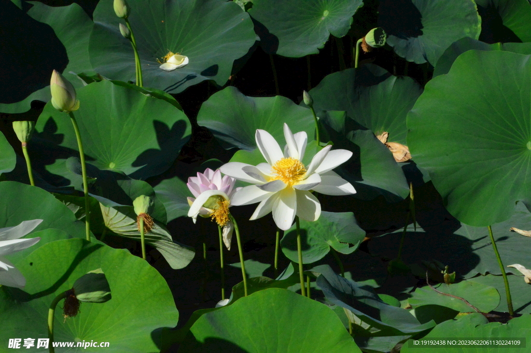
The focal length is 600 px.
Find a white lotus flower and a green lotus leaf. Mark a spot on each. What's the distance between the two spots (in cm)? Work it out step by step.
White lotus flower: pixel (289, 179), depth ≈ 98.0 cm
Green lotus leaf: pixel (271, 326), depth ≈ 98.2 cm
Difference in the image plane ≈ 24.3 cm
Depth difference = 98.2 - 98.0 = 0.2 cm
Total distance = √(difference in the image plane² + depth difference²) = √(24.3² + 0.2²) = 24.3 cm
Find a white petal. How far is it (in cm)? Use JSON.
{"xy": [238, 172], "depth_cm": 98.4}
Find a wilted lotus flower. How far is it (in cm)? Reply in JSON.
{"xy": [213, 199], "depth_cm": 108.1}
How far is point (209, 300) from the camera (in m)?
1.398
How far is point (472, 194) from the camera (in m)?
1.307
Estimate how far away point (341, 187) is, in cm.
97.6
